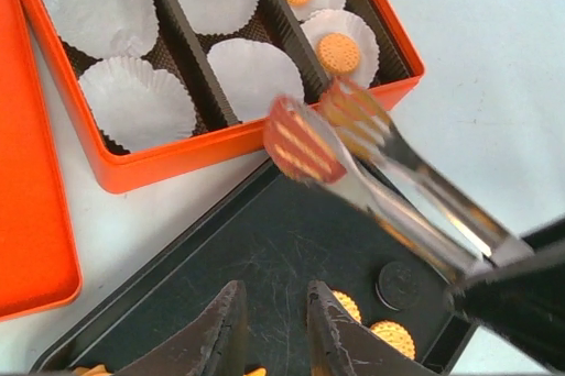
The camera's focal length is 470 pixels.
Prompt: From the camera's view, which way should the gripper move to reach the orange cookie @ x=338, y=50: left or right?
a. right
b. left
Response: a

Prompt: If the image were mistakenly rotated 180 degrees, which side of centre would the orange box @ x=128, y=170 land on, left or right?
a. right
b. left
Response: a

